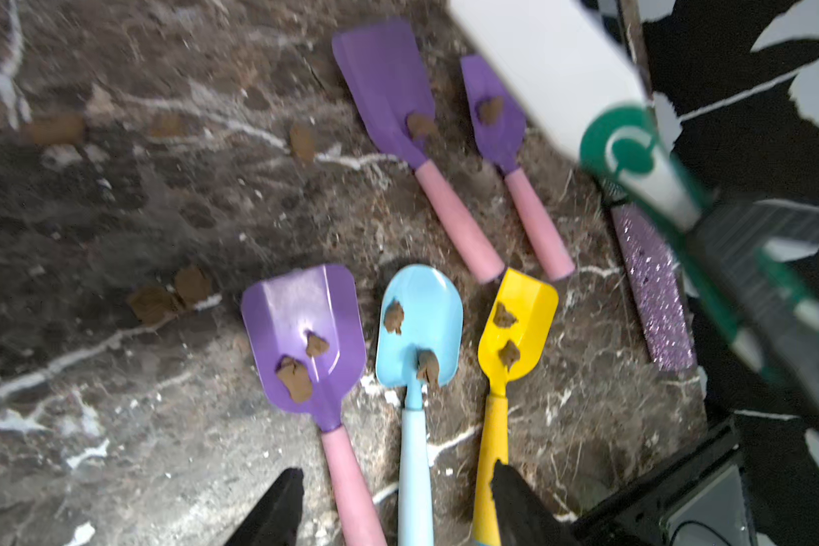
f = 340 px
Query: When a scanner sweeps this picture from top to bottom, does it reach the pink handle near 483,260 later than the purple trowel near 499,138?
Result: yes
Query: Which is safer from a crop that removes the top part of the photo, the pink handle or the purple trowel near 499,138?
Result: the pink handle
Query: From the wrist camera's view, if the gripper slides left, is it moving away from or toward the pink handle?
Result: away from
